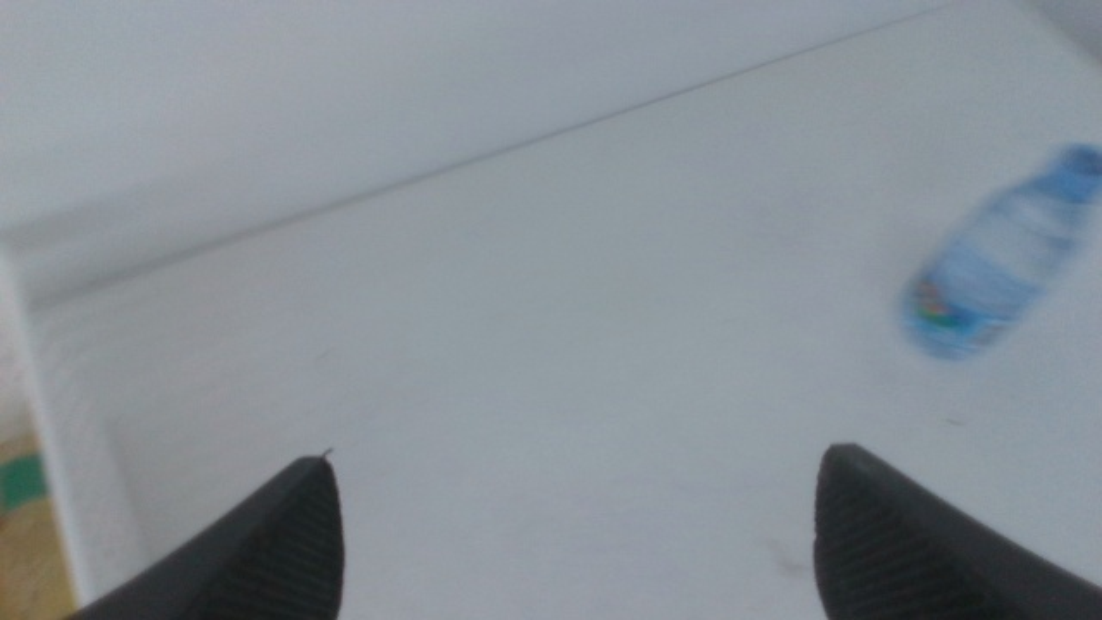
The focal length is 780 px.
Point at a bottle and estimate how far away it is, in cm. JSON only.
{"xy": [997, 250], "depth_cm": 43.5}
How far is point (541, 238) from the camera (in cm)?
58.3
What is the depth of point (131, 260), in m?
0.54
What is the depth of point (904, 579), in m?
0.09
